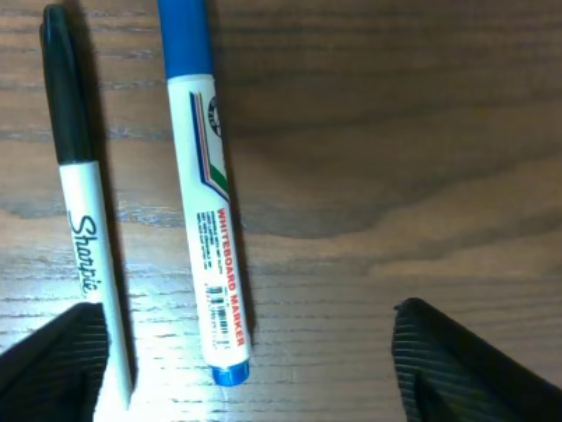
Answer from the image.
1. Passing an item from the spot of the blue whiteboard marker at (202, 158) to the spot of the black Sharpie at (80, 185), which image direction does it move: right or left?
Left.
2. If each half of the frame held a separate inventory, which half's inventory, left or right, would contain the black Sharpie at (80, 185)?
Left.
